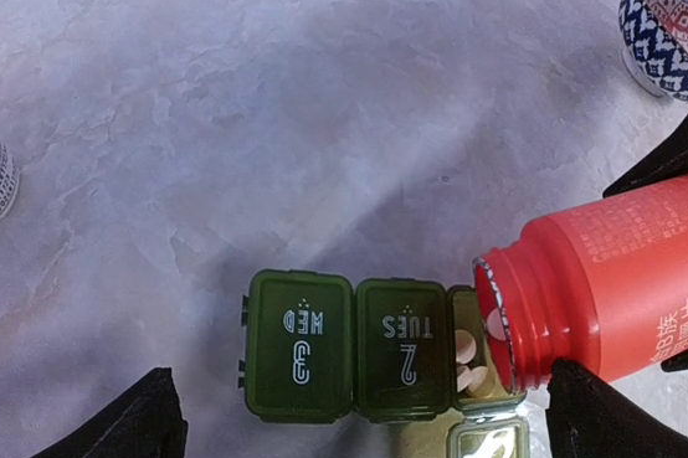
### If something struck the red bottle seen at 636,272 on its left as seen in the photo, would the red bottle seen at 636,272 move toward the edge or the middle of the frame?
the edge

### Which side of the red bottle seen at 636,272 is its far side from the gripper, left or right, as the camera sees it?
right

